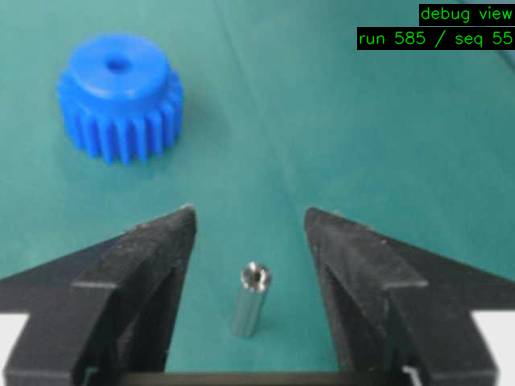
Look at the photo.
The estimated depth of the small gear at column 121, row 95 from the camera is 26 centimetres.
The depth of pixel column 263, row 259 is 26 centimetres.
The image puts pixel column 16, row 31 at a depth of 35 centimetres.
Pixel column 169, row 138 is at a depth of 29 centimetres.
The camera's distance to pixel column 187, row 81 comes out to 34 centimetres.
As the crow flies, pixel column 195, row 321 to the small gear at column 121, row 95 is 11 centimetres.
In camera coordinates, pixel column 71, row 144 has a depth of 29 centimetres.
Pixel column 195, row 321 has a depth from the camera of 24 centimetres.
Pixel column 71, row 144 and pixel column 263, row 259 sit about 13 centimetres from each other.
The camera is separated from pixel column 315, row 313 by 25 centimetres.
